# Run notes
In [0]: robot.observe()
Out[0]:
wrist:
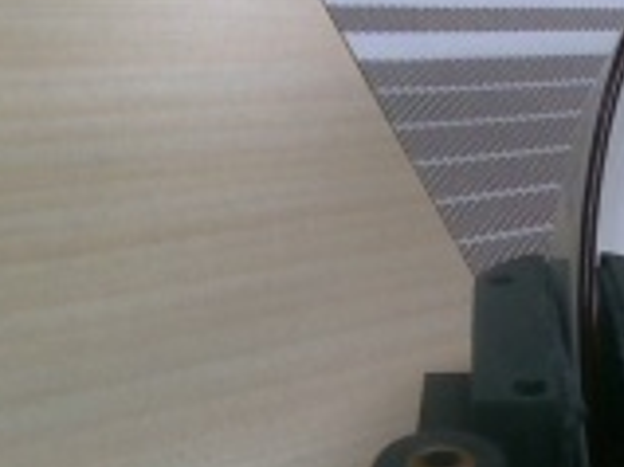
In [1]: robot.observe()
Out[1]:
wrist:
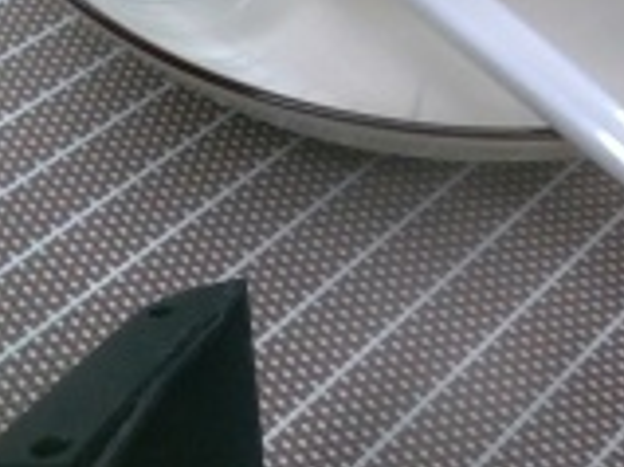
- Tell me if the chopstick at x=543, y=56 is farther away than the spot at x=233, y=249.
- No.
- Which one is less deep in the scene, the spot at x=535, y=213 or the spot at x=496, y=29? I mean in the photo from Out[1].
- The spot at x=496, y=29.
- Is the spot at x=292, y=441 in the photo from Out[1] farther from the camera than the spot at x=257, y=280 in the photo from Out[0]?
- No.
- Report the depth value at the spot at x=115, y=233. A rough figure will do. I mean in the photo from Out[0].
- Approx. 19cm.
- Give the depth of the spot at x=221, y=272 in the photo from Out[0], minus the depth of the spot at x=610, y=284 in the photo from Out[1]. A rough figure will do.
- 5cm.
